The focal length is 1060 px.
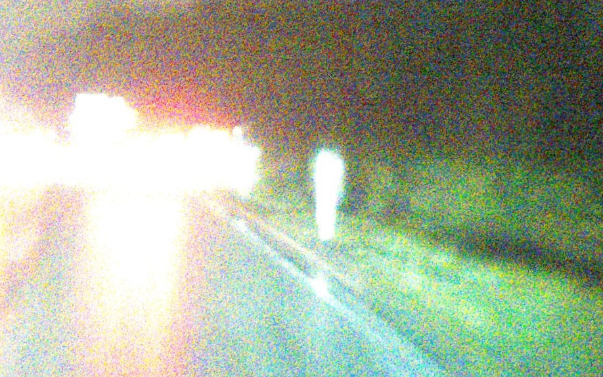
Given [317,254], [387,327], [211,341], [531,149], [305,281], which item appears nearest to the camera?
[211,341]

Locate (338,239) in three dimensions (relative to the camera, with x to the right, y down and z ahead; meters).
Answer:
(0.50, 0.67, 14.97)

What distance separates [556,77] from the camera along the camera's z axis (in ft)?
79.0

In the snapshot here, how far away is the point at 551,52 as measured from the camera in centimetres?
2566

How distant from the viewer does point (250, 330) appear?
8605 millimetres

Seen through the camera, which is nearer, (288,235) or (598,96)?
(288,235)

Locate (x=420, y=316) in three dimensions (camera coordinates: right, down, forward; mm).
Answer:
(1024, 1050, 9445)

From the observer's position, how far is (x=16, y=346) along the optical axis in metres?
7.51

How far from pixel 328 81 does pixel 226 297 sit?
30639 millimetres

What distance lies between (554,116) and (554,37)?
6.13 feet

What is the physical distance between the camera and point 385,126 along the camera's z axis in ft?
107

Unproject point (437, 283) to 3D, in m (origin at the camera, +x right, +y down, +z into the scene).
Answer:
(1.36, 0.90, 10.93)

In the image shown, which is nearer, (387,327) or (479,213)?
(387,327)

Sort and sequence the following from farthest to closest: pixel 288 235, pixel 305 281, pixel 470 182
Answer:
1. pixel 470 182
2. pixel 288 235
3. pixel 305 281

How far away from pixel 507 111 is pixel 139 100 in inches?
2130

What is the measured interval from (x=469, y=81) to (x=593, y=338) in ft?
51.2

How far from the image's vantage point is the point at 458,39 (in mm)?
35849

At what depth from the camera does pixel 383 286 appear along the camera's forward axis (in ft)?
36.1

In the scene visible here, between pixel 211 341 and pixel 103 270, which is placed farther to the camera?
pixel 103 270

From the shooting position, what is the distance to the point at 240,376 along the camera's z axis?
6.91 metres

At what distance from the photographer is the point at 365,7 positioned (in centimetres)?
3456

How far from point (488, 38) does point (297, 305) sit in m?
26.6

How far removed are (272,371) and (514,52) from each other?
20395 millimetres
